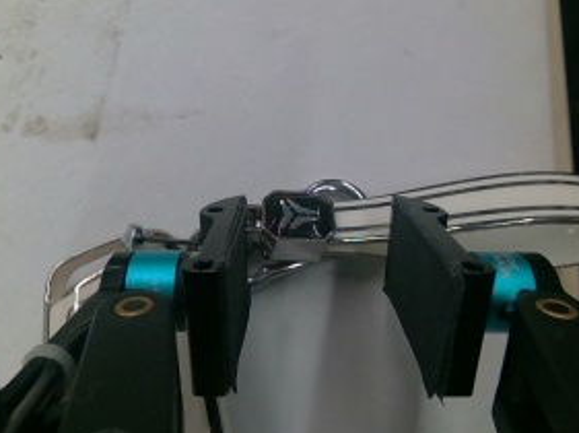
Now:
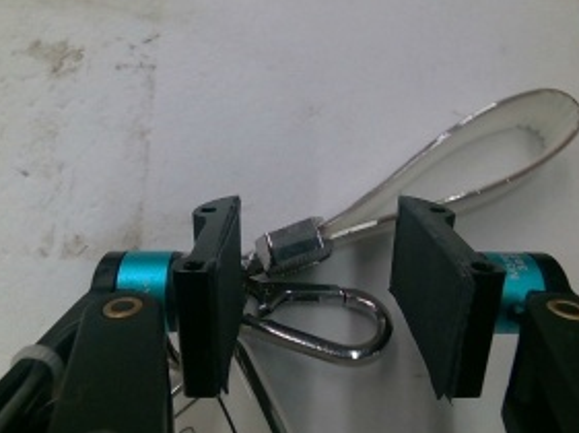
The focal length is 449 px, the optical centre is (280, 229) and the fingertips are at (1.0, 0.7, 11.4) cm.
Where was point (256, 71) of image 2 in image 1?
out of view
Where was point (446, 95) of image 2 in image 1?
[404, 38]
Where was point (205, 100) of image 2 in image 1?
[178, 11]
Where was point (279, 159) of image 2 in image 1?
[239, 73]
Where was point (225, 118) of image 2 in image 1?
[194, 30]
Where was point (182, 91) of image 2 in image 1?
[158, 1]
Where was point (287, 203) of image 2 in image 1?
[241, 112]
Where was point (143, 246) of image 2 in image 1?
[100, 135]
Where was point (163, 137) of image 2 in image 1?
[134, 39]
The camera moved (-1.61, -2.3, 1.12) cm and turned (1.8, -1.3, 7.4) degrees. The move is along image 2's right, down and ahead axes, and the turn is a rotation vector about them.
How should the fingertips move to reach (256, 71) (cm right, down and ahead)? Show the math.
Same point in image 1: out of view, so can't triangulate
Depth ≈ 14.5 cm
Right of the camera = (x − centre x) × depth / focal length = (256 − 280) × 14.5 / 449 = -0.8 cm
Down from the camera = (y − centre y) × depth / focal length = (71 − 229) × 14.5 / 449 = -5.1 cm
Offset = (right, down, depth) − fingertips = (-0.8, -5.1, 14.5) − (1.0, 0.7, 11.4) = (-1.8, -5.8, 3.1) cm
Would the fingertips close on that exact spot? no
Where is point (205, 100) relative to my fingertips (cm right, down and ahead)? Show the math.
Same point in image 1: (178, 11)
Lens distortion: small
Corrected for the turn = (178, 11) rotated by (-1.8, 1.3, -7.4) degrees = (164, 43)
Parallax in y = 43 − 100 = -57 px
Pixels from centre = 43 − 229 = -186 px
Depth = (focal length × move down − pixels from centre × move ahead) / parallax = (449 × (-2.3) − (-186) × 1.12) / (-57) = (-1032.7 − (-208.32)) / (-57) = -824.38 / (-57) = 14.5 cm
Right of the camera = (x − centre x) × depth / focal length = (205 − 280) × 14.5 / 449 = -2.4 cm
Down from the camera = (y − centre y) × depth / focal length = (100 − 229) × 14.5 / 449 = -4.2 cm
Offset = (right, down, depth) − fingertips = (-2.4, -4.2, 14.5) − (1.0, 0.7, 11.4) = (-3.4, -4.9, 3.1) cm
Would the fingertips close on that exact spot? no
